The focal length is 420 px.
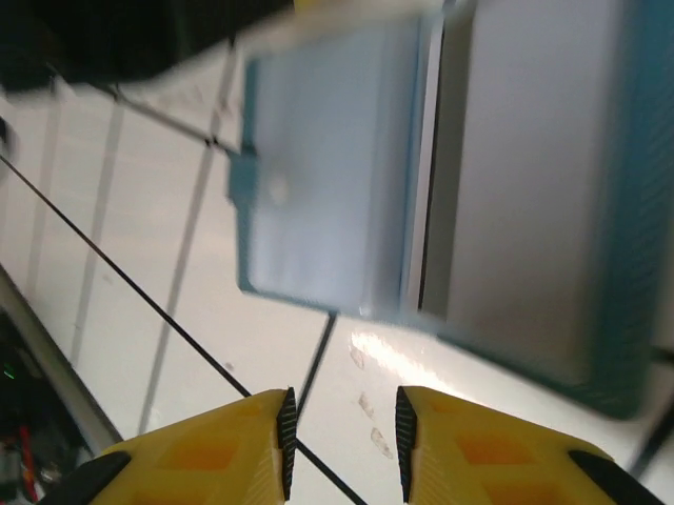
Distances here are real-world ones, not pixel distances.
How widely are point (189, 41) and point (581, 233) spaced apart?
0.115 m

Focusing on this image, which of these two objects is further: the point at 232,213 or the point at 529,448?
the point at 232,213

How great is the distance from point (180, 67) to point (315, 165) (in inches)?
2.26

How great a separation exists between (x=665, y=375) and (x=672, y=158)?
0.052 metres

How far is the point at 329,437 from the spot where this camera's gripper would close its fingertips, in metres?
0.078

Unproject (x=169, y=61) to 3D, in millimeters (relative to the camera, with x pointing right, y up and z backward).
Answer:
(-45, 53, -111)

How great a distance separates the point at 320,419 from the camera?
165 millimetres

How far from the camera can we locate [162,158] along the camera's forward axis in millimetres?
229

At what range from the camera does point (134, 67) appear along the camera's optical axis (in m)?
0.107

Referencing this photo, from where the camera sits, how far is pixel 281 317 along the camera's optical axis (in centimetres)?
17.6

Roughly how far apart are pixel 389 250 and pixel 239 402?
7.0 centimetres

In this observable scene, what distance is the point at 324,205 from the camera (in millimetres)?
150

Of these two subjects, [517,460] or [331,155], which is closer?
[517,460]

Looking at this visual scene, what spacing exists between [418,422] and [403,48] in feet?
0.391

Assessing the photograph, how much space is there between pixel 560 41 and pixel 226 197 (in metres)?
0.145

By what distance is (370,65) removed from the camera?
0.148 m

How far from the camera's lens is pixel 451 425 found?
0.071 meters

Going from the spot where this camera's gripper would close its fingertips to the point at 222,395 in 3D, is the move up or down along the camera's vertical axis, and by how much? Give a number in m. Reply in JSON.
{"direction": "down", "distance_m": 0.033}

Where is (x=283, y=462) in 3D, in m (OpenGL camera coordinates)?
(-0.011, -0.044, -0.089)

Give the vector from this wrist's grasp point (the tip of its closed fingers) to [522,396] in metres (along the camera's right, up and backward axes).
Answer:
(0.052, -0.006, -0.026)

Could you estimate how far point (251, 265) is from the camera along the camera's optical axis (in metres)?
0.176

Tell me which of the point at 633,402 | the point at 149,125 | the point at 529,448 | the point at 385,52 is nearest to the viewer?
the point at 529,448

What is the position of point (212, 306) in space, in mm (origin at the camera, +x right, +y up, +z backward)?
(-62, -25, -206)

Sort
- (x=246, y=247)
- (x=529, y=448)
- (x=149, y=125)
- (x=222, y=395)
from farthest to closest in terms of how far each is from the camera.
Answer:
(x=149, y=125) > (x=222, y=395) > (x=246, y=247) > (x=529, y=448)

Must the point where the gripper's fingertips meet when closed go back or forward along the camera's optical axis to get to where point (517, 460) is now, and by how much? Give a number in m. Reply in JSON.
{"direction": "back", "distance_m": 0.026}

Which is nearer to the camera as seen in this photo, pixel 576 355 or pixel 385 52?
pixel 576 355

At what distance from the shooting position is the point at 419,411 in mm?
77
